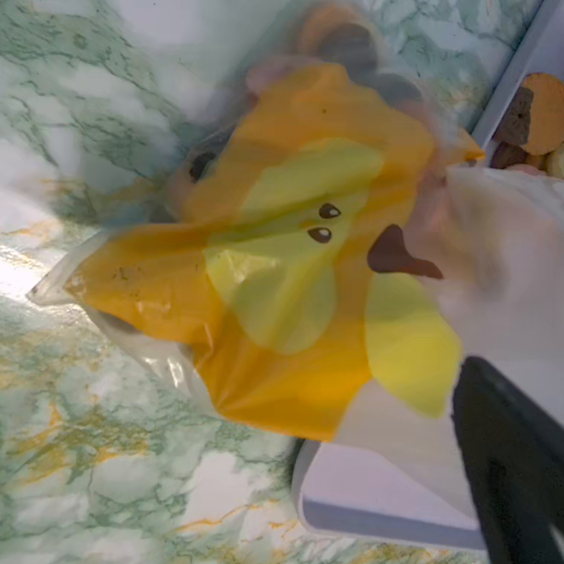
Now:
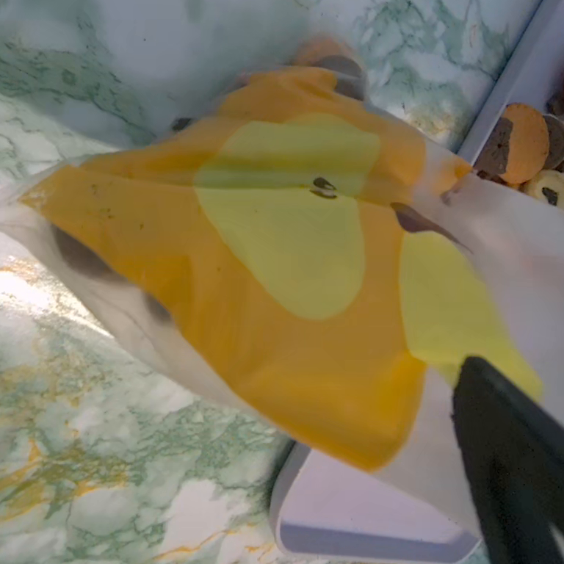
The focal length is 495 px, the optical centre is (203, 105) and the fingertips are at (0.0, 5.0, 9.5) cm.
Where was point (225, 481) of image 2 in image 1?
[245, 454]
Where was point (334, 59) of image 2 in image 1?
[344, 27]
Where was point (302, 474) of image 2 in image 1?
[321, 452]
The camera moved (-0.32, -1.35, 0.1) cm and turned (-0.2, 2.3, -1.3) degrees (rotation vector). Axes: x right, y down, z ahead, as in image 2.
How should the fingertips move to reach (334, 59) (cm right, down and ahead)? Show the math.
Match in image 1: (344, 27)
Lens distortion: small
Corrected for the turn = (344, 27) rotated by (0.2, -2.3, 1.3) degrees = (325, 29)
Shift in y = 29 - 59 = -30 px
Pixels from centre = 29 - 105 = -76 px
Depth = (focal length * move down - pixels from centre * move ahead) / shift = (495 * (-1.35) - (-76) * 0.1) / (-30) = (-668.25 - (-7.6)) / (-30) = -660.65 / (-30) = 22.0 cm
Right of the camera = (x - centre x) * depth / focal length = (334 - 203) * 22.0 / 495 = 5.8 cm
Down from the camera = (y - centre y) * depth / focal length = (59 - 105) * 22.0 / 495 = -2.0 cm
From the fingertips = (right, down, depth) - fingertips = (5.8, -2.0, 22.0) - (0.0, 5.0, 9.5) = (5.8, -7.0, 12.5) cm
Is that point where the fingertips would close? no
